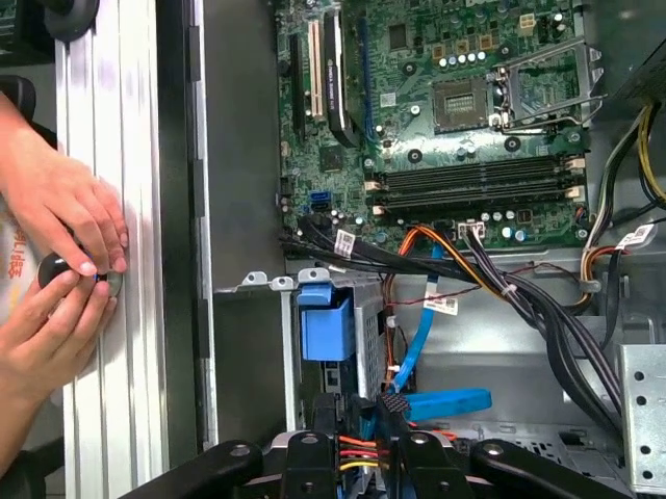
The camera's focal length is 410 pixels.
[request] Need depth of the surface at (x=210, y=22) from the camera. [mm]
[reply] The camera is 241 millimetres from the surface at (x=210, y=22).
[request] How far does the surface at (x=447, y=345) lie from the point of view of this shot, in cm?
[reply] 34.5 centimetres, roughly.
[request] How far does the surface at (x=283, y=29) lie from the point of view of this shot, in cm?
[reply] About 38.0 centimetres from the camera.
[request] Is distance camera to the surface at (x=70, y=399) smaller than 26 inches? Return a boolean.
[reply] true
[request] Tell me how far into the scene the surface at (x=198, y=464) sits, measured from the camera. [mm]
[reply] I'd estimate 102 millimetres.
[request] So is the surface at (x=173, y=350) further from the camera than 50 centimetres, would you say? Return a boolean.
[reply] false
